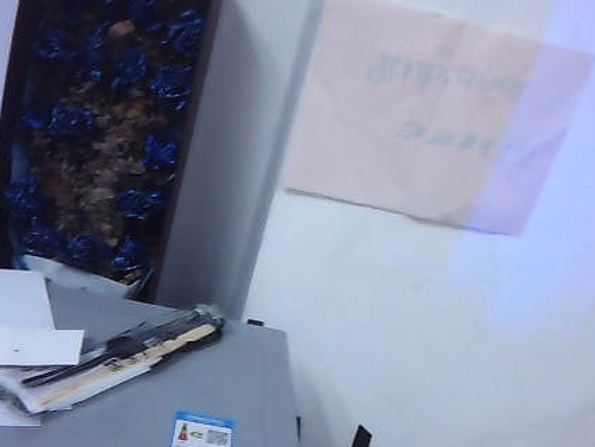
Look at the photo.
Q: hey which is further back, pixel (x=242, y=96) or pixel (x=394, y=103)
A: Pixel (x=242, y=96).
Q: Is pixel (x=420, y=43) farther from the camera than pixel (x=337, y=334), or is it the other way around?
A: Pixel (x=337, y=334).
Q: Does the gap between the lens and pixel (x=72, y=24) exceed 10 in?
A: Yep.
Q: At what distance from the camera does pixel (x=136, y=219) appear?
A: About 30.1 in.
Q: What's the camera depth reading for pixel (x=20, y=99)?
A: About 29.0 in.
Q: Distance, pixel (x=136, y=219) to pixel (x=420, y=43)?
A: About 14.9 in.
